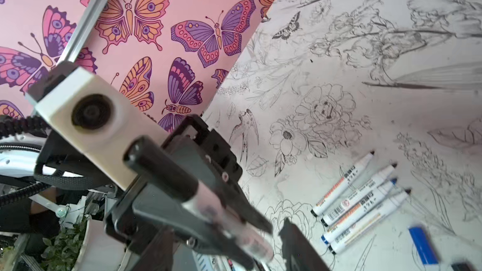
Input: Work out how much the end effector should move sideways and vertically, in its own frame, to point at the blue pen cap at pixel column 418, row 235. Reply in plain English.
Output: To line the gripper up with the blue pen cap at pixel column 418, row 235 in its own frame, it should move 21.8 cm right and 13.1 cm down.
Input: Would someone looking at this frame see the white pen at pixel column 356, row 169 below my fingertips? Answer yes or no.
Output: No.
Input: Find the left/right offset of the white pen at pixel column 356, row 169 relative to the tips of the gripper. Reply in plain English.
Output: The lateral move that lines the hand up with the white pen at pixel column 356, row 169 is 19.1 cm right.
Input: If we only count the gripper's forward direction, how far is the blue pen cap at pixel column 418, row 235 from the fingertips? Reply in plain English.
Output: The along-axis distance from the fingertips to the blue pen cap at pixel column 418, row 235 works out to 9.2 cm.
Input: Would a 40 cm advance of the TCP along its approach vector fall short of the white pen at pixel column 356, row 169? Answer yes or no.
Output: No
